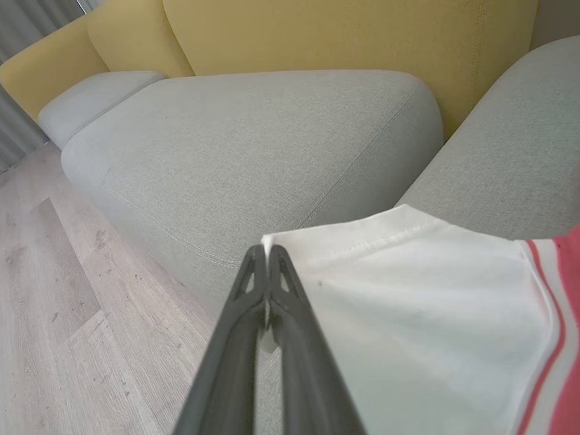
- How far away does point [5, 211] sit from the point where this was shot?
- 170.5 centimeters
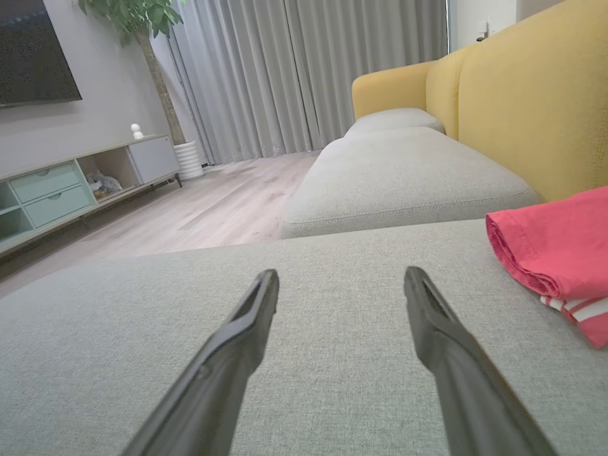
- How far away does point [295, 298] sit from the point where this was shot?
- 29.7 centimeters
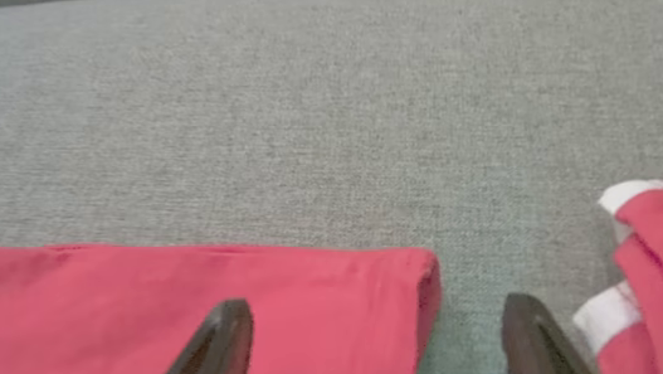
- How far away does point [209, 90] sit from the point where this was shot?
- 21.3 centimeters
